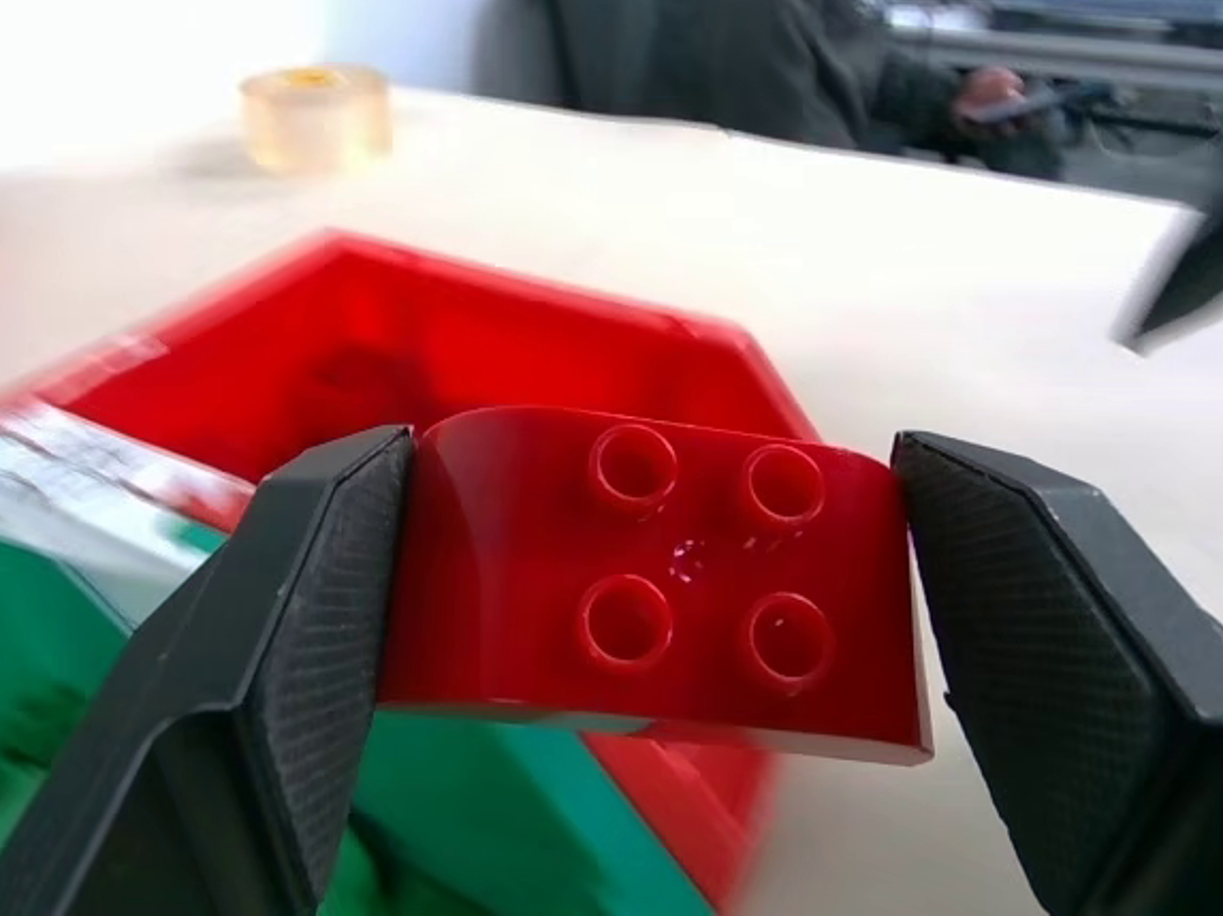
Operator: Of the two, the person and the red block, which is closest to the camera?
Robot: The red block
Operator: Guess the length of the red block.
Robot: 5.5 centimetres
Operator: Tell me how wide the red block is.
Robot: 3.1 centimetres
